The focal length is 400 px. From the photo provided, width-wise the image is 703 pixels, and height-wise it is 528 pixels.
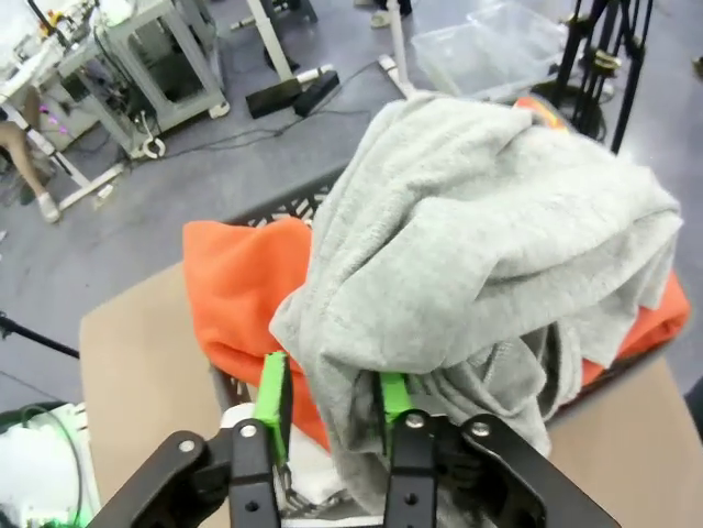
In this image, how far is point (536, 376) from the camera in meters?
0.131

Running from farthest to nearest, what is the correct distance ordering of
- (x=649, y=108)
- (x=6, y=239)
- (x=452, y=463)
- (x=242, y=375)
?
1. (x=6, y=239)
2. (x=649, y=108)
3. (x=242, y=375)
4. (x=452, y=463)

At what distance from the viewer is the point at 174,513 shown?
0.271 feet

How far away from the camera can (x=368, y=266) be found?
124 millimetres

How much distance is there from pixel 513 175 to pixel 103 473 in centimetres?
48.0

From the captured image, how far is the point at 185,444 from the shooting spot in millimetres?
95

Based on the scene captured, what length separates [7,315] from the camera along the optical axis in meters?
1.713

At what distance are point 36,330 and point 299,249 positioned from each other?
210.8 cm

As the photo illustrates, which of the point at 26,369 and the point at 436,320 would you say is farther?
the point at 26,369

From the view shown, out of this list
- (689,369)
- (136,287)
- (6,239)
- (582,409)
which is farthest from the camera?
(6,239)

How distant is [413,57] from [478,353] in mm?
2060

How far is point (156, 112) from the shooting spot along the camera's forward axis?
1.754 m

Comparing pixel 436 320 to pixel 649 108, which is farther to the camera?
pixel 649 108

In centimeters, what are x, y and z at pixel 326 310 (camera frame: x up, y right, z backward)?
(-1.2, -0.8, -13.0)

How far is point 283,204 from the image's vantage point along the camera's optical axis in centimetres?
29.1

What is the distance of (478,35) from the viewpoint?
1.661 meters

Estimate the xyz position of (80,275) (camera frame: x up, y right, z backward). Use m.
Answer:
(-0.004, -1.326, -1.655)

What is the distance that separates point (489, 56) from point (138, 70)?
1657 mm

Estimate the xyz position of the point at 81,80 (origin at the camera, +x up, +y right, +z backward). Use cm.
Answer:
(87.8, -122.1, -136.7)

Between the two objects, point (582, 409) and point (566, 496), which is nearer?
point (566, 496)

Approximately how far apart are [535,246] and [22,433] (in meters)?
0.729

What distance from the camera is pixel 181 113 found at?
173.0cm

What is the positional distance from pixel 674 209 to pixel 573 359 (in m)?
0.084
